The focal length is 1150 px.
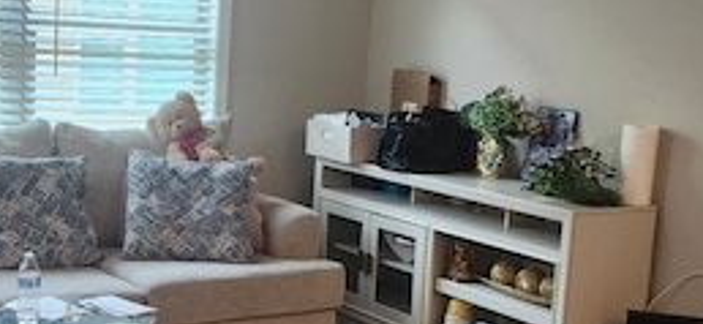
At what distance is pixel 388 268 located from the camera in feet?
14.8

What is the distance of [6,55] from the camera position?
440 cm

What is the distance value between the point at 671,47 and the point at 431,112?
3.34 ft

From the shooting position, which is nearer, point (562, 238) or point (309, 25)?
point (562, 238)

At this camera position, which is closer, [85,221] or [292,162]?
[85,221]

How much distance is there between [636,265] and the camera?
3.90m

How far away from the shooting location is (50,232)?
3954 mm

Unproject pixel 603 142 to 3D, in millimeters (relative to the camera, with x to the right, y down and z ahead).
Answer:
(886, -65, 4131)

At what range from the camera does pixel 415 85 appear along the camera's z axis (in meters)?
4.96

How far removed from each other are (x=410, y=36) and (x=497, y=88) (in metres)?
0.64

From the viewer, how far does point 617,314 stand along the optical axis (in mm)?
3870

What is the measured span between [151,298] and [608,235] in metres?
1.51

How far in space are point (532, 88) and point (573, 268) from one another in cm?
94

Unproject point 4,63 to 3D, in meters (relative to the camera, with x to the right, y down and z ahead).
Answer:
(-1.34, -0.38, 4.39)

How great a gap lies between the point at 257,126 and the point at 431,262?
1171 millimetres

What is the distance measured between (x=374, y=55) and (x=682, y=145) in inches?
69.9

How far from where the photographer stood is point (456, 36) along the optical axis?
15.7 feet

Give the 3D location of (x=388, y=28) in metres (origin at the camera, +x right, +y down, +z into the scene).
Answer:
(0.16, -0.59, 5.18)

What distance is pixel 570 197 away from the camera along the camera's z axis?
3.87 meters

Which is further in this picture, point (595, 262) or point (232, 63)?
point (232, 63)

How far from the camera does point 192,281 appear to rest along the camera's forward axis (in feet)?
12.6
